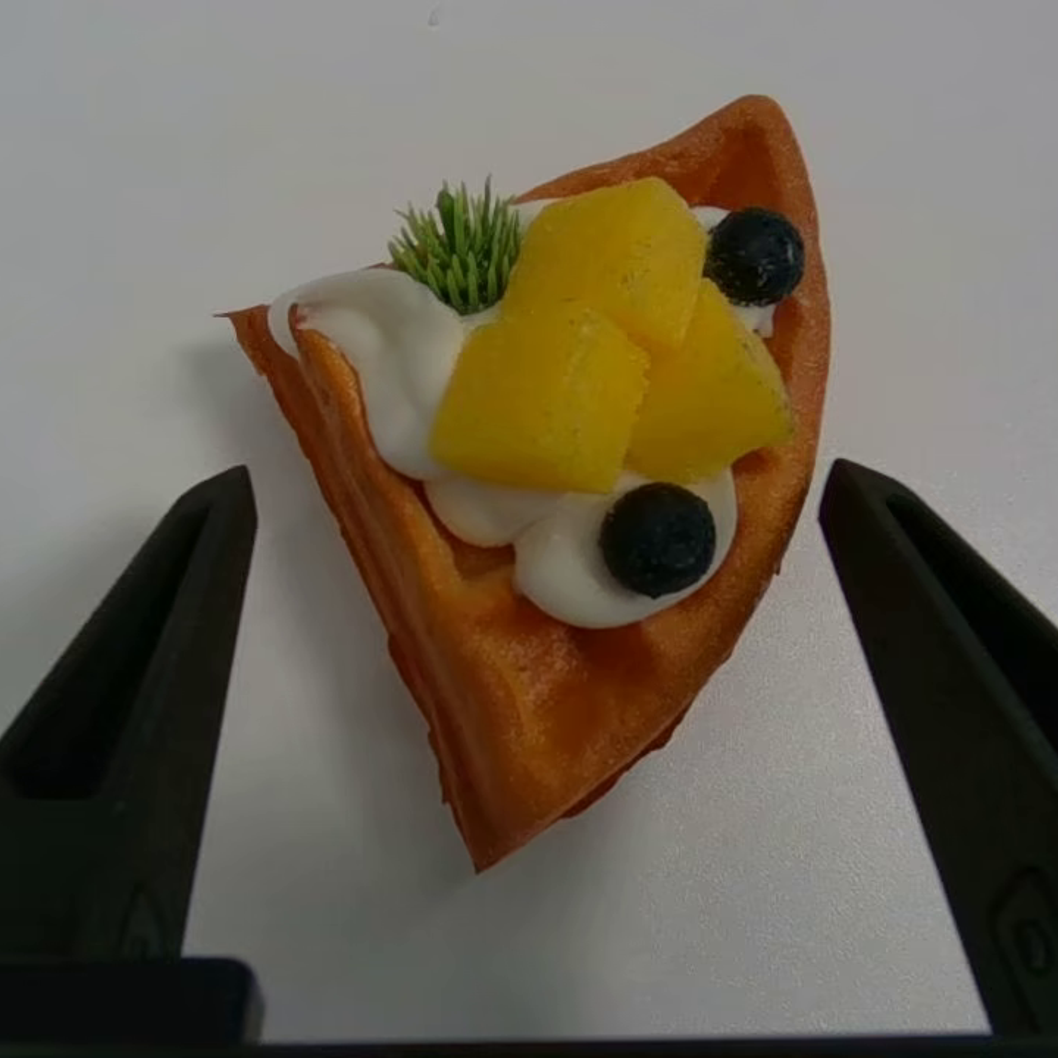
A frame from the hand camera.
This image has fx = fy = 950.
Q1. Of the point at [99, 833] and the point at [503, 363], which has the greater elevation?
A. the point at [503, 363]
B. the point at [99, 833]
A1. B.

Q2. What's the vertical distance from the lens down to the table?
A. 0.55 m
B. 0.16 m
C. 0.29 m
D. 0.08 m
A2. B.

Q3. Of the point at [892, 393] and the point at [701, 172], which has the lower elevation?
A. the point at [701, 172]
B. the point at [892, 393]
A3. B.

